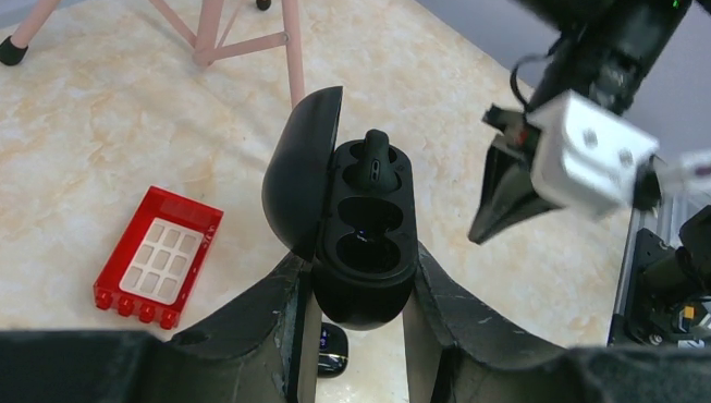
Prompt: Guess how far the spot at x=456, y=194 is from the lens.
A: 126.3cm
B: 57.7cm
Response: B

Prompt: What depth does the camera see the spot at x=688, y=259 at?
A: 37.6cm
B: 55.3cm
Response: B

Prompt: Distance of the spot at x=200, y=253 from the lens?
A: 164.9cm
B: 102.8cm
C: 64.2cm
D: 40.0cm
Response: D

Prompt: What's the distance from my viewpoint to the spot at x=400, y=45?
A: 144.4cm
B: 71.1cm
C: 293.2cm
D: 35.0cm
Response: B

